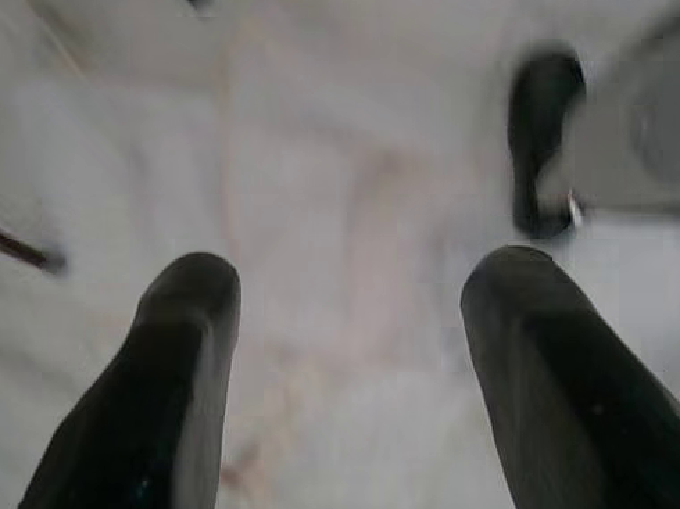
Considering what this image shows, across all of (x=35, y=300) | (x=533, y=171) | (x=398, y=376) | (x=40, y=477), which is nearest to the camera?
(x=40, y=477)

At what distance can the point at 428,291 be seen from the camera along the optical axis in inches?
24.75

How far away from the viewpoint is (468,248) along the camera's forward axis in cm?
61.3

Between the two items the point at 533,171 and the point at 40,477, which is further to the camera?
the point at 533,171

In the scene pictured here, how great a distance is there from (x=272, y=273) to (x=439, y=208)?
201mm

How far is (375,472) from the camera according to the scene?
0.694m

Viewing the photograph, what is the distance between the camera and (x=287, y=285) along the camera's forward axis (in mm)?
646

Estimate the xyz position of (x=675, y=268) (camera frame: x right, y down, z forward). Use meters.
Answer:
(0.343, 0.015, 0.588)

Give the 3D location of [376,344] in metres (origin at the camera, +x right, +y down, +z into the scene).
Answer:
(0.043, 0.105, 0.651)

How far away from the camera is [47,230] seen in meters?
0.709

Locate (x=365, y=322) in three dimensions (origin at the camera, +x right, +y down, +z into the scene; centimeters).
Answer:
(3.0, 7.9, 64.6)

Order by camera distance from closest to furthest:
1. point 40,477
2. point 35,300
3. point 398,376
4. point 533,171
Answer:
point 40,477
point 533,171
point 398,376
point 35,300

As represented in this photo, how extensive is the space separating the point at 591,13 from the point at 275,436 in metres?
0.579

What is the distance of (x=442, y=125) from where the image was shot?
22.88 inches

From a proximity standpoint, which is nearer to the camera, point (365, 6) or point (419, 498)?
point (365, 6)

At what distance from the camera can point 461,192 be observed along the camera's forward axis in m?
0.598

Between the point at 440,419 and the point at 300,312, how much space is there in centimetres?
20.8

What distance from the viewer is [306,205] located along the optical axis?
0.620 meters

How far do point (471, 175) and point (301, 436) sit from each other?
1.230 feet

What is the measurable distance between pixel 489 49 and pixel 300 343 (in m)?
0.377

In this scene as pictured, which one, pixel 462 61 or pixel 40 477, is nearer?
pixel 40 477

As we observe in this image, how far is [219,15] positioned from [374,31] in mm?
160

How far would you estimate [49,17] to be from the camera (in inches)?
24.56
